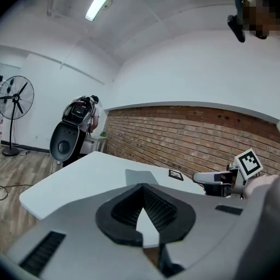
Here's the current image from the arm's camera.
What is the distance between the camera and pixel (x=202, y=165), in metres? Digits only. 0.628
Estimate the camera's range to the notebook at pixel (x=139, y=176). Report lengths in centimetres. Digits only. 43.6
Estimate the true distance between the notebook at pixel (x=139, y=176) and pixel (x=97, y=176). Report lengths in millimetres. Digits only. 224
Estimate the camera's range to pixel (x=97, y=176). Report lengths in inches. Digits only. 12.4
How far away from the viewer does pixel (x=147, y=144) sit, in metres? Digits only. 1.087
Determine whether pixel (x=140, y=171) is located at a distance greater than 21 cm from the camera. Yes
